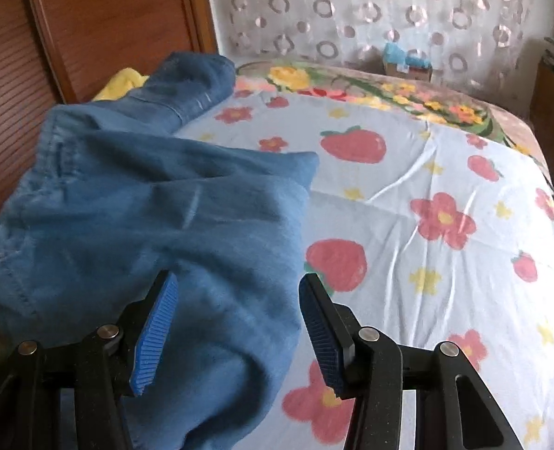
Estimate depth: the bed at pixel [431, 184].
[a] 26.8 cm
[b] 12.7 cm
a
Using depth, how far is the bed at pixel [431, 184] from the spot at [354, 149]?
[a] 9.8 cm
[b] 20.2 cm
a
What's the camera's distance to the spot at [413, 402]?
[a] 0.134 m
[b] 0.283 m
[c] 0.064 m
a
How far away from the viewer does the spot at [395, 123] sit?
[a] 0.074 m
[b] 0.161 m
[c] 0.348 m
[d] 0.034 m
c
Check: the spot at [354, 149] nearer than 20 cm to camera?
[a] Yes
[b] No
b
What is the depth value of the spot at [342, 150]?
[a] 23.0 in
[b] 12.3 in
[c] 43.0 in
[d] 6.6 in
b
